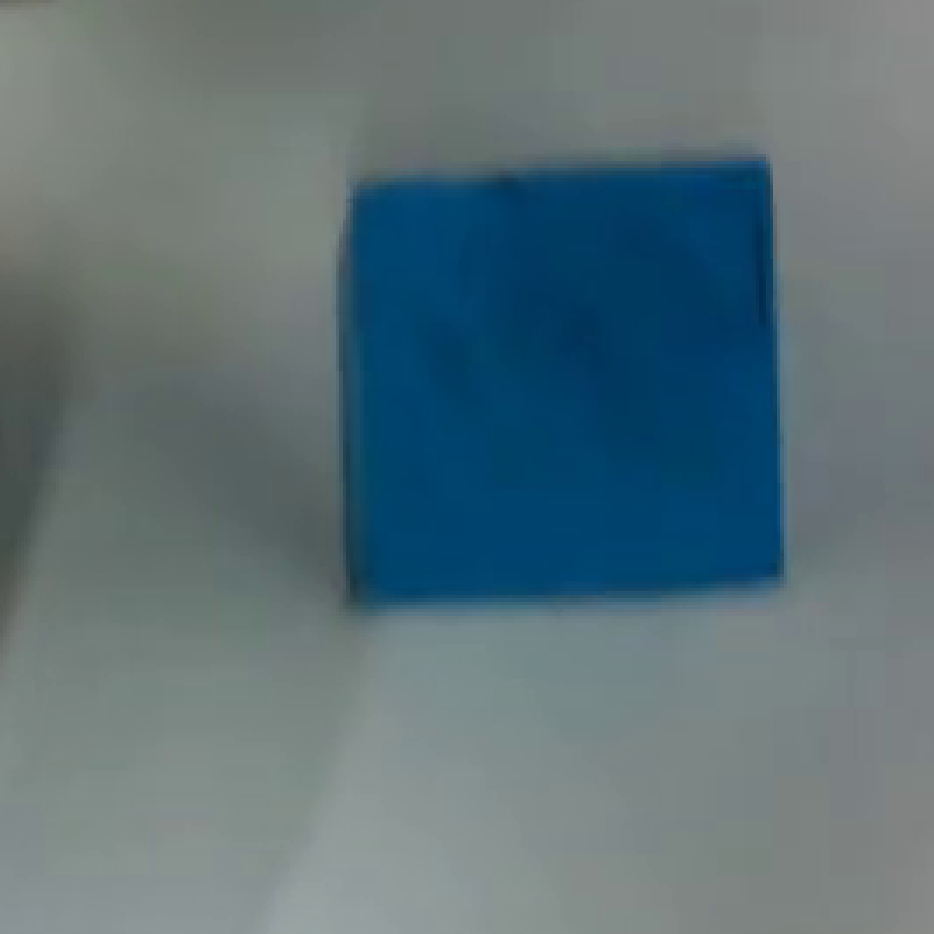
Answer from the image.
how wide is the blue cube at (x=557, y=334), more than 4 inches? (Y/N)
N

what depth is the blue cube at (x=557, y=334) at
~0.249 meters

